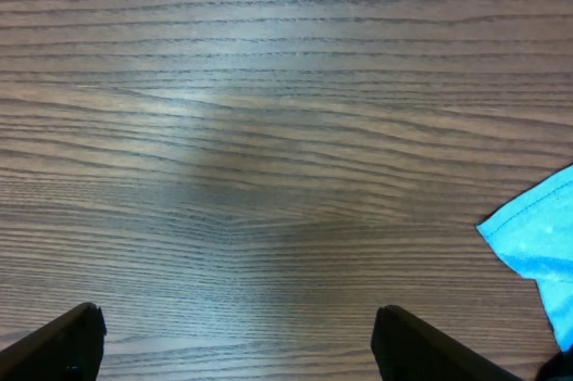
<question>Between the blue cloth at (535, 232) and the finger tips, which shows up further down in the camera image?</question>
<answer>the finger tips</answer>
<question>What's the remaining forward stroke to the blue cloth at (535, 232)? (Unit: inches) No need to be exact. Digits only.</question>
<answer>5</answer>
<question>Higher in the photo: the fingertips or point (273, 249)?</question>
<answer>point (273, 249)</answer>
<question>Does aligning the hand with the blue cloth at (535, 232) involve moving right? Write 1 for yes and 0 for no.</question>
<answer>1</answer>
